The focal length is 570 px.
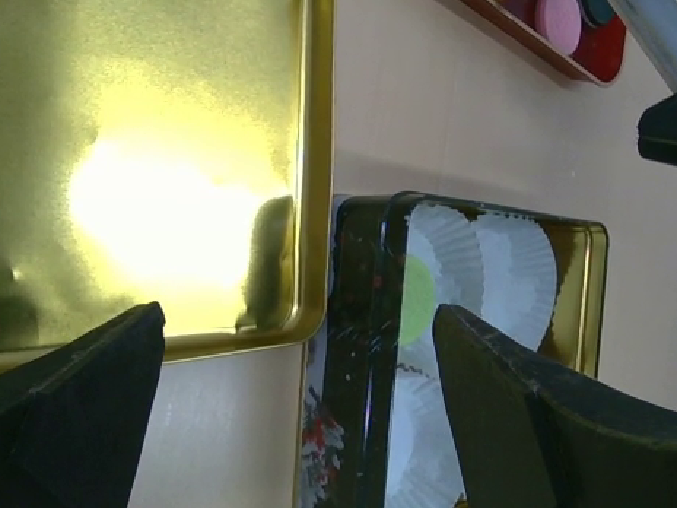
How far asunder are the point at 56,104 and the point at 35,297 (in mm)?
63

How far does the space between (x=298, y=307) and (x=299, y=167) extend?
6.1cm

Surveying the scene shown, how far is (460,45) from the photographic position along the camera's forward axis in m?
0.313

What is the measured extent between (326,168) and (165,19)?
3.37 inches

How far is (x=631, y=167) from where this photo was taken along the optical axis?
0.459m

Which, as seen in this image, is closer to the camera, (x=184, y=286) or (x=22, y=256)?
(x=22, y=256)

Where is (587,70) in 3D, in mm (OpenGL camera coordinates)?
(171, 126, -395)

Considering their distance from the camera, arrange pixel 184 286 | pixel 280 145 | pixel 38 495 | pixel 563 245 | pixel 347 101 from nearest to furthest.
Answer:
pixel 38 495 → pixel 184 286 → pixel 280 145 → pixel 347 101 → pixel 563 245

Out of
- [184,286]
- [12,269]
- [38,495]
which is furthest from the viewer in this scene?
[184,286]

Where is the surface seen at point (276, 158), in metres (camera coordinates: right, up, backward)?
(-0.026, 0.040, -0.239)

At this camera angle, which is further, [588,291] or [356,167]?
[588,291]

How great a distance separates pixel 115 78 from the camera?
19.4cm

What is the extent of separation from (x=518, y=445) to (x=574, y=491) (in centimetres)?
1.9

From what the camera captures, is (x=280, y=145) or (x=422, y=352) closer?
(x=280, y=145)

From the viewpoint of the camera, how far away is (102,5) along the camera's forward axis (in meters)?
0.190

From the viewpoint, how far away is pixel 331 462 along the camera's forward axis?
238 mm

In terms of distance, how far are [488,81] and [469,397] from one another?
0.255 metres

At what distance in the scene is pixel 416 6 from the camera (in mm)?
289

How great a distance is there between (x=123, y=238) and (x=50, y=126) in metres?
0.044

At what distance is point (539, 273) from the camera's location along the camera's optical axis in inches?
13.35

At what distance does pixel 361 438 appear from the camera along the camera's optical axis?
0.740 feet

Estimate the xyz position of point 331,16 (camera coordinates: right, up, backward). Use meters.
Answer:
(-0.003, 0.100, -0.241)

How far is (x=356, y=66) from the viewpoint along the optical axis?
0.872 ft
